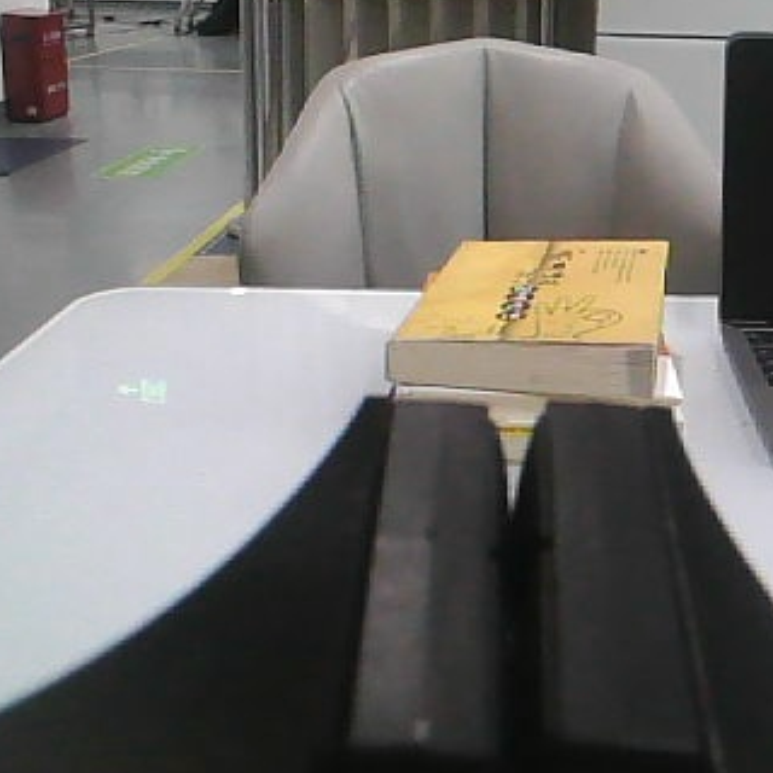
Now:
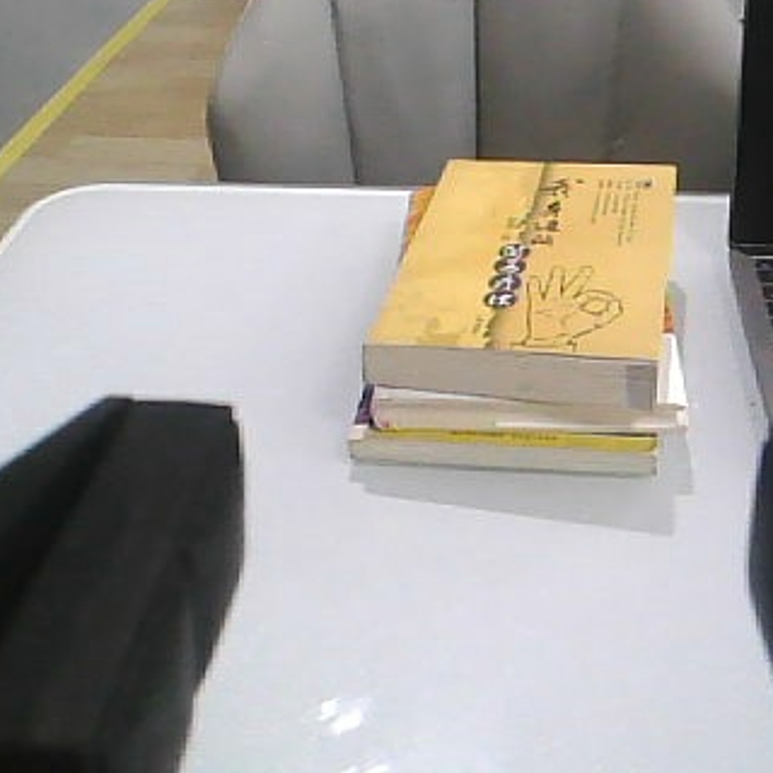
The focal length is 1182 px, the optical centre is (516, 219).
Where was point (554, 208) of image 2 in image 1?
[559, 266]
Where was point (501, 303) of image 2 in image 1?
[512, 317]
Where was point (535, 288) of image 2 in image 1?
[543, 309]
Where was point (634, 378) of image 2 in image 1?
[634, 363]
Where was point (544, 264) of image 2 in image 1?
[551, 295]
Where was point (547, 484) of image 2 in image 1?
hidden
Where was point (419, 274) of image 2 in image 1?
[437, 302]
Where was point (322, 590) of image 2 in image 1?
hidden
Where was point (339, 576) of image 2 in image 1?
hidden
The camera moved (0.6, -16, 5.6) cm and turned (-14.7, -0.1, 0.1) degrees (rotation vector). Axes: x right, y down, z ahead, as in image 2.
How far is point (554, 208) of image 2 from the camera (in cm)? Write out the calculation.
Same point in image 1: (559, 266)
Lens distortion: small
With the camera's turn undone = (559, 266) rotated by (14.7, 0.1, -0.1) degrees = (562, -41)
Shift in y = -41 - 208 = -249 px
Pixels from centre = -41 - 219 = -260 px
Depth = (focal length * move down - pixels from centre * move ahead) / shift = (1182 * (-16) - (-260) * 5.6) / (-249) = (-18912 - (-1456)) / (-249) = -17456 / (-249) = 70.1 cm
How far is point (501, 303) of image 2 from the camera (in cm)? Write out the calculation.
Same point in image 1: (512, 317)
Lens distortion: small
With the camera's turn undone = (512, 317) rotated by (14.7, 0.1, -0.1) degrees = (514, 11)
Shift in y = 11 - 303 = -292 px
Pixels from centre = 11 - 219 = -208 px
Depth = (focal length * move down - pixels from centre * move ahead) / shift = (1182 * (-16) - (-208) * 5.6) / (-292) = (-18912 - (-1164.8)) / (-292) = -17747.2 / (-292) = 60.8 cm
